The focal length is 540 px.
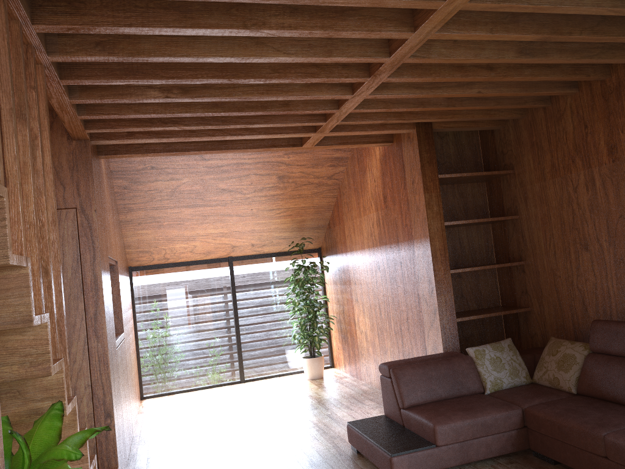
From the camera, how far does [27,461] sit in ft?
4.94

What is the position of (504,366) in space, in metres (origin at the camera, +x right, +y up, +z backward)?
(1.29, -0.91, -3.81)

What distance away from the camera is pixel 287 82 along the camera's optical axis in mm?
2896

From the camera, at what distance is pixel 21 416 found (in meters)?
1.93

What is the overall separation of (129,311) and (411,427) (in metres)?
3.50

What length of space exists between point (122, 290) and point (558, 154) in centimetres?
394

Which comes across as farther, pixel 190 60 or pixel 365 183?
pixel 365 183

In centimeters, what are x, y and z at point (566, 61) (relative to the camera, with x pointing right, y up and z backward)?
(138, 100, -306)

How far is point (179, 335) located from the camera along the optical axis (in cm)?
651

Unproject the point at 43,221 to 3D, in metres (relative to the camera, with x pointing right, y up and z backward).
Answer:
(-1.08, 0.06, -2.11)

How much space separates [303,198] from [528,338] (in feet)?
9.30

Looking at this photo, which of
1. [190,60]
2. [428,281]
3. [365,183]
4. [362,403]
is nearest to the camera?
[190,60]

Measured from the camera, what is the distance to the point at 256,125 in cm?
366

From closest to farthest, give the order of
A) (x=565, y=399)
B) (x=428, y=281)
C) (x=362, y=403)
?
1. (x=565, y=399)
2. (x=428, y=281)
3. (x=362, y=403)

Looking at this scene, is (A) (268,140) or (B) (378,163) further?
(B) (378,163)

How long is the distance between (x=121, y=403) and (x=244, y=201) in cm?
258

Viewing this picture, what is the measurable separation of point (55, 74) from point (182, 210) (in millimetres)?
3383

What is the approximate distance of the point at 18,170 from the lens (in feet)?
5.68

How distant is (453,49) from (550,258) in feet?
6.70

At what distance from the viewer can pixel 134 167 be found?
16.8 feet

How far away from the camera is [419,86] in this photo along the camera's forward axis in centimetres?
338

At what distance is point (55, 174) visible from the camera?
3486mm
